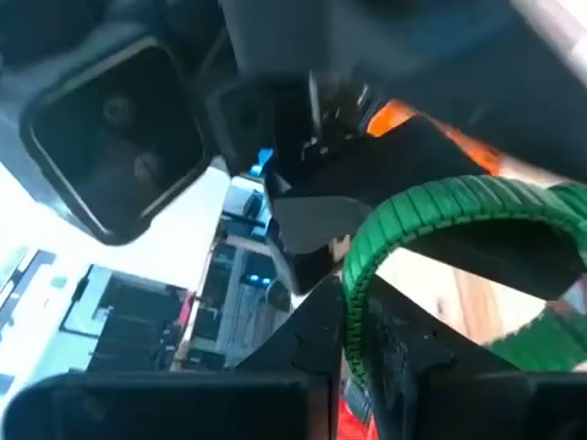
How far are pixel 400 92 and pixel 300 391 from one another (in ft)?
0.189

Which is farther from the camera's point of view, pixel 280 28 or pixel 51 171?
pixel 51 171

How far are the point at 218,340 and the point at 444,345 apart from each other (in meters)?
3.793

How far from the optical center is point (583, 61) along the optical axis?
246mm

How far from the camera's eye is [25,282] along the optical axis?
3.696 meters

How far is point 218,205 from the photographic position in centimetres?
50.7

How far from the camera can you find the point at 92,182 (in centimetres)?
10.5

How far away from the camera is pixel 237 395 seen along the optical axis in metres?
0.035

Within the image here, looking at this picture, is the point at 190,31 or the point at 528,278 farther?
the point at 190,31

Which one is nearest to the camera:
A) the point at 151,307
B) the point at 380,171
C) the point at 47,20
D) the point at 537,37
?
the point at 537,37

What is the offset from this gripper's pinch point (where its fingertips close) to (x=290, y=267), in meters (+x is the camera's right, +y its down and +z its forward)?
(-0.017, -0.002, 0.047)

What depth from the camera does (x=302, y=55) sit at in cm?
7.9

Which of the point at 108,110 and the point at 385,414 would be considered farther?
the point at 108,110

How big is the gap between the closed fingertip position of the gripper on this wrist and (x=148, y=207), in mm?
64

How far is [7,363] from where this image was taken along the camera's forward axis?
3383 millimetres

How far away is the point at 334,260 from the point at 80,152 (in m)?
0.108

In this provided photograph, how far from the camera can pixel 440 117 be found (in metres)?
0.070

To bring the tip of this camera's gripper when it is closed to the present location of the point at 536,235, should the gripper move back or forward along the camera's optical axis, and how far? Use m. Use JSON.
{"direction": "back", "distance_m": 0.024}

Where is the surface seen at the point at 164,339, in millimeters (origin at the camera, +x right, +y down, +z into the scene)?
(-1186, 1102, 3709)

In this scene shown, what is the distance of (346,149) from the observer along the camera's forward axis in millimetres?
126

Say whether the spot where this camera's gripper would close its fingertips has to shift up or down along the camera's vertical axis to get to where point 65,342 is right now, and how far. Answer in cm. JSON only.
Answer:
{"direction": "down", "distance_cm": 106.5}

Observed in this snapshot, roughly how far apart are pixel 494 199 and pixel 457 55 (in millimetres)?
31

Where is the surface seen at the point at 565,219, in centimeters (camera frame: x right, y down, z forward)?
(5.6, 0.0, 7.8)

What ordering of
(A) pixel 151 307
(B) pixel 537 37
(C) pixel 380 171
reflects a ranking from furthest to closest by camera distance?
(A) pixel 151 307, (C) pixel 380 171, (B) pixel 537 37

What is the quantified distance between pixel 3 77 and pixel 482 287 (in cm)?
27.9

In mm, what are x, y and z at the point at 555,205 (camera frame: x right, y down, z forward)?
(54, -3, 78)

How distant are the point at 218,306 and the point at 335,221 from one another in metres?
3.818
